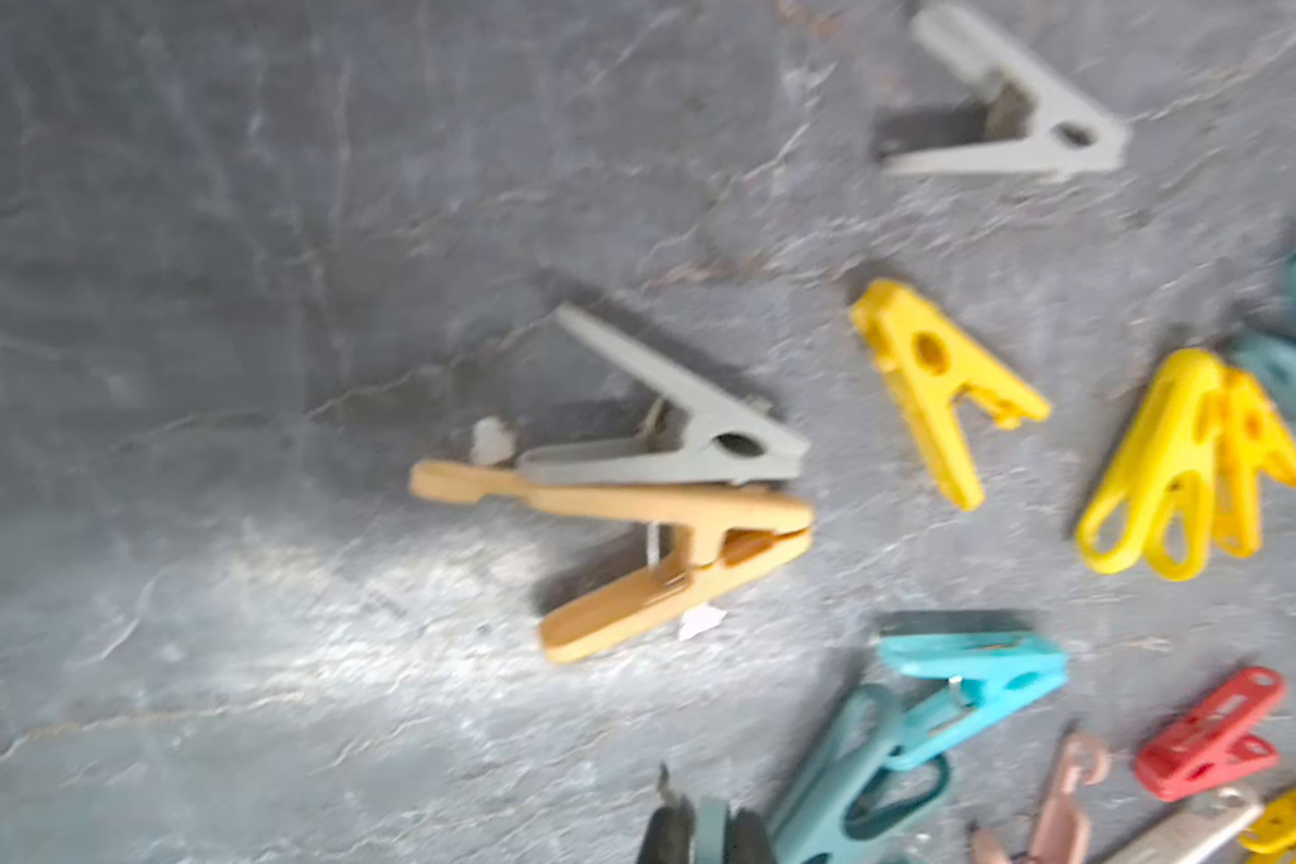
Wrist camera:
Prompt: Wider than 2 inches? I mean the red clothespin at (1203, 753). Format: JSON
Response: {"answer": false}

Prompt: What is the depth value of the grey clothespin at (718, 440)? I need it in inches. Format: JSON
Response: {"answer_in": 6}

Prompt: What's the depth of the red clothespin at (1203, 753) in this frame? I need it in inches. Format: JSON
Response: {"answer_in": 9}

